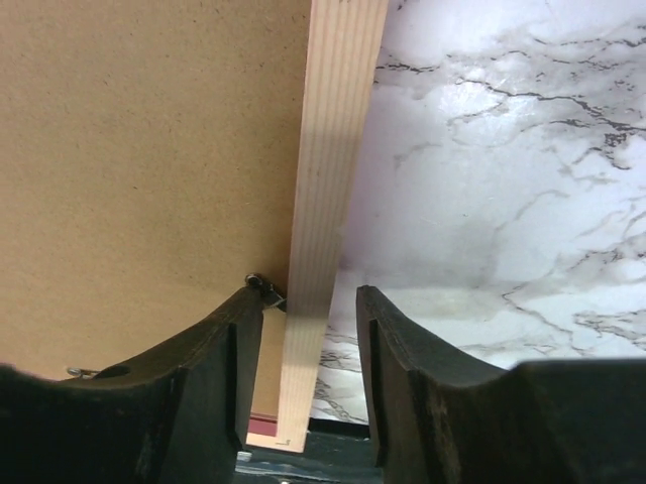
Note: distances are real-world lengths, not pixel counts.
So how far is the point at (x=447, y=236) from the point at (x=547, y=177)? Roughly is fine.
A straight line from the point at (x=447, y=236) to the point at (x=547, y=177) would be 4 cm long.
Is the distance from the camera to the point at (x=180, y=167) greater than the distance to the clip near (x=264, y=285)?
No
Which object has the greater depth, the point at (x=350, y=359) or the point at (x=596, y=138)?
In this photo, of the point at (x=350, y=359) and the point at (x=596, y=138), the more distant one is the point at (x=350, y=359).
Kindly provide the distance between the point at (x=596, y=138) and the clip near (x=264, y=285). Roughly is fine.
From the point at (x=596, y=138) to the clip near (x=264, y=285) it is 12 cm.
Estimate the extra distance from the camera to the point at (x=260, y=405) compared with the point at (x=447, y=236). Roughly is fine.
From the viewpoint, the point at (x=260, y=405) is farther than the point at (x=447, y=236) by approximately 7 cm.
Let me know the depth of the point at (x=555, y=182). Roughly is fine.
The point at (x=555, y=182) is at a depth of 12 cm.
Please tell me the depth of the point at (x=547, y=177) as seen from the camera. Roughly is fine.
From the viewpoint of this photo, the point at (x=547, y=177) is 12 cm away.
